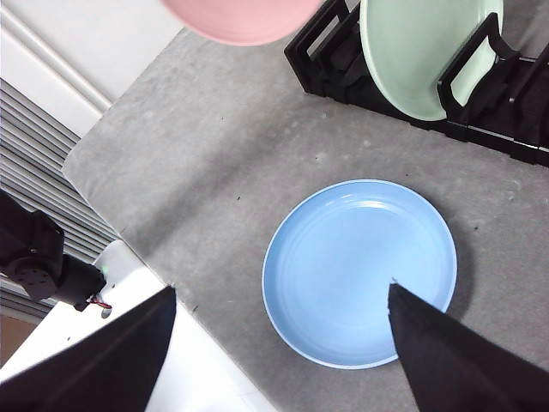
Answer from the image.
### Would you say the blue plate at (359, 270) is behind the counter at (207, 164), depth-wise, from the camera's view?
No

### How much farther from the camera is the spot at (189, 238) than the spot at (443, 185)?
13.2 centimeters

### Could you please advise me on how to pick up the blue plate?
Grip it gently by its raised rim and keep it level as you lift.

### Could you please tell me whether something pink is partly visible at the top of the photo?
Yes, part of a pink object with a rounded edge is visible there.

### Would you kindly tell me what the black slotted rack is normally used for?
It is normally used for holding dishes upright, for storage or drying.

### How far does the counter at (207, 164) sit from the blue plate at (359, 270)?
31.7 centimeters

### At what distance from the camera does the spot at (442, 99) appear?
40.2 centimeters

